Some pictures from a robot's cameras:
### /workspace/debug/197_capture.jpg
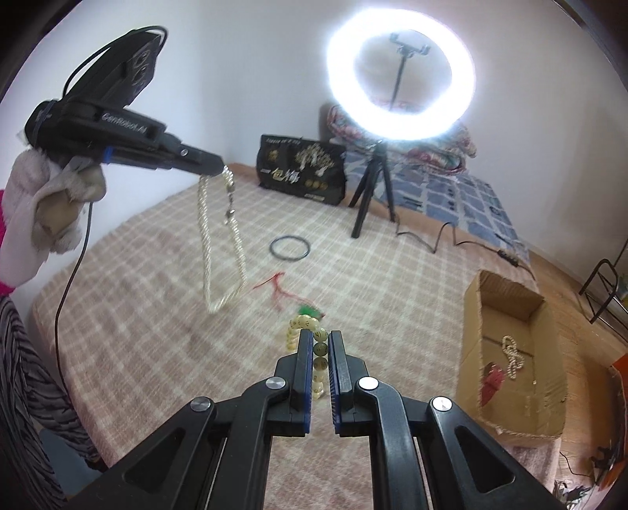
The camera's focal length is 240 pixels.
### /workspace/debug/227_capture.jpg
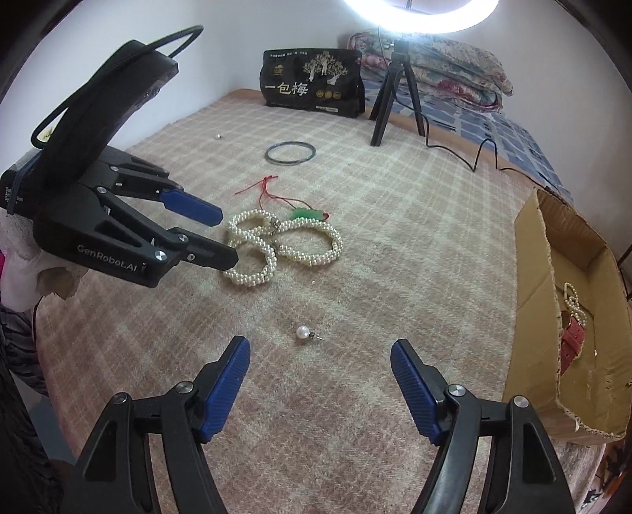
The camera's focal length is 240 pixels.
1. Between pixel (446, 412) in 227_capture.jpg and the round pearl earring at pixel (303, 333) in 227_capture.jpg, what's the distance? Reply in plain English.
In the real scene, pixel (446, 412) in 227_capture.jpg and the round pearl earring at pixel (303, 333) in 227_capture.jpg are separated by 11.0 cm, point to point.
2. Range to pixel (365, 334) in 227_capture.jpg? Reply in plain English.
The distance between the lens and pixel (365, 334) in 227_capture.jpg is 16.0 cm.
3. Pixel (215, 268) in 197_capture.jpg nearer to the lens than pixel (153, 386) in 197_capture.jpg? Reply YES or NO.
NO
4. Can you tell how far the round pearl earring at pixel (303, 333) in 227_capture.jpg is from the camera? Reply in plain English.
The estimated depth of the round pearl earring at pixel (303, 333) in 227_capture.jpg from the camera is 15.8 cm.
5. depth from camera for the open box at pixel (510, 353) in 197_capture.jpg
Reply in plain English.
The open box at pixel (510, 353) in 197_capture.jpg is at a depth of 26.5 cm.
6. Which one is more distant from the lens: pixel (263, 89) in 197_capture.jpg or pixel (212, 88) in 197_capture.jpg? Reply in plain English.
For pixel (263, 89) in 197_capture.jpg versus pixel (212, 88) in 197_capture.jpg, the deeper object is pixel (263, 89) in 197_capture.jpg.
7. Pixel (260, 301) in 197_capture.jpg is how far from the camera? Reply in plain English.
Looking through the camera, pixel (260, 301) in 197_capture.jpg is about 32.5 cm away.
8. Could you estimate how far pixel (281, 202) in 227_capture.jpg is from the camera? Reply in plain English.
Seen from the camera, pixel (281, 202) in 227_capture.jpg lies at a depth of 23.8 cm.
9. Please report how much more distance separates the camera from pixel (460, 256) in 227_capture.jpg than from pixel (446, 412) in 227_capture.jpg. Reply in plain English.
With pixel (446, 412) in 227_capture.jpg set to zero depth, pixel (460, 256) in 227_capture.jpg sits at 14.1 cm.
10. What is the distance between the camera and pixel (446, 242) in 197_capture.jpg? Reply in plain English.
The camera is separated from pixel (446, 242) in 197_capture.jpg by 49.4 cm.
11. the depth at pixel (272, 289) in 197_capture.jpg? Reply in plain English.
Pixel (272, 289) in 197_capture.jpg lies at roughly 34.4 cm from the camera.
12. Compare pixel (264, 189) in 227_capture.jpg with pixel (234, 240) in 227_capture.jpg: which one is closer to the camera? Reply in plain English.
Between pixel (264, 189) in 227_capture.jpg and pixel (234, 240) in 227_capture.jpg, the one that comes first in depth is pixel (234, 240) in 227_capture.jpg.
